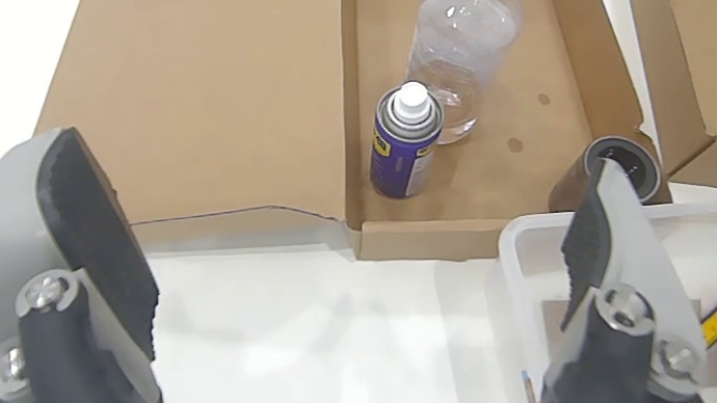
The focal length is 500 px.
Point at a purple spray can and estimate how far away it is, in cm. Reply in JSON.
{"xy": [402, 141], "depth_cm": 31.9}
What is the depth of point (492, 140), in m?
0.420
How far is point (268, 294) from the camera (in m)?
0.359
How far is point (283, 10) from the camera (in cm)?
42.8
